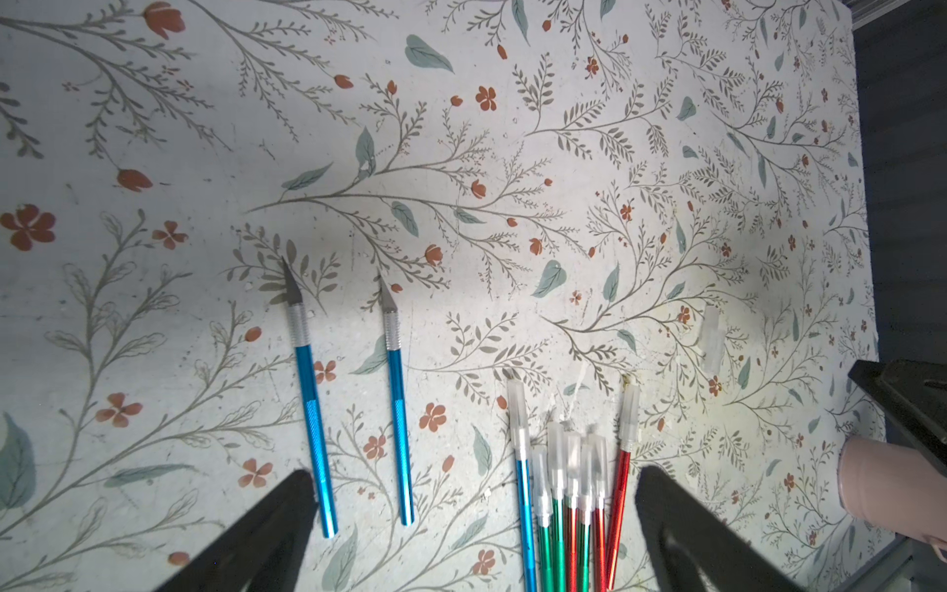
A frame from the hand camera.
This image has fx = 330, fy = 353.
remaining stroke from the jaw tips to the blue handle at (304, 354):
8 cm
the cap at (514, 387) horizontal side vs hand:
right
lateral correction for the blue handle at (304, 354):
left
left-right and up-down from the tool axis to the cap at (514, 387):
right by 3 cm / down by 6 cm
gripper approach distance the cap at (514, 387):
11 cm
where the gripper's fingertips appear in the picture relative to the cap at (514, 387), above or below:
below
